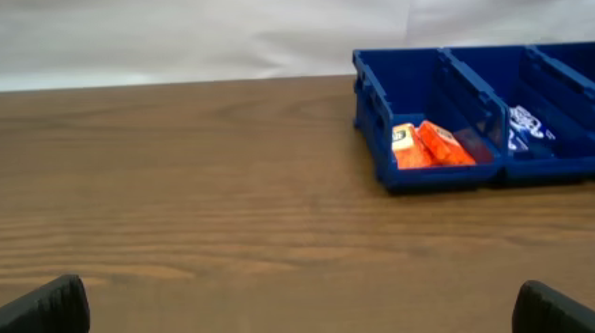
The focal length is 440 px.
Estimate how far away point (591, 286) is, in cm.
30.7
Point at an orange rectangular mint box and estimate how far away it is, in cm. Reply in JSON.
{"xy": [441, 143], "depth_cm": 39.0}
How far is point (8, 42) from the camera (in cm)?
55.8
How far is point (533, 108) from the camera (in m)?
0.464
